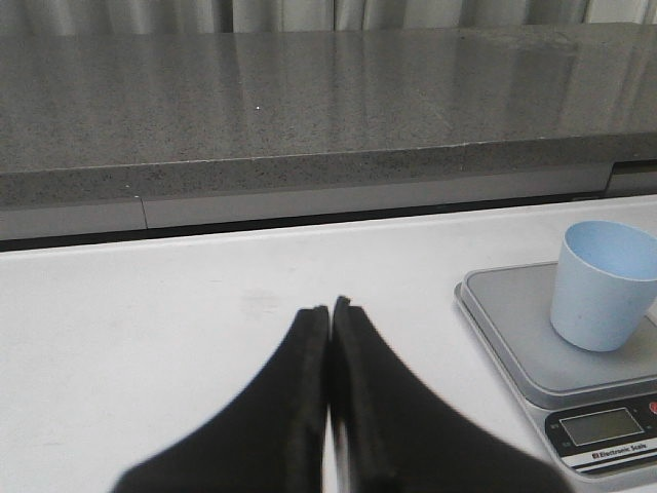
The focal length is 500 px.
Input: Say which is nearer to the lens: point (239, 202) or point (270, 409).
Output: point (270, 409)
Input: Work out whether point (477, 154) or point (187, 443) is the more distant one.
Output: point (477, 154)
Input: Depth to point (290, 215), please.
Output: ~0.60 m
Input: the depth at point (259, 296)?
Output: ~0.50 m
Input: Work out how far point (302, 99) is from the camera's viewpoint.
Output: ~0.71 m
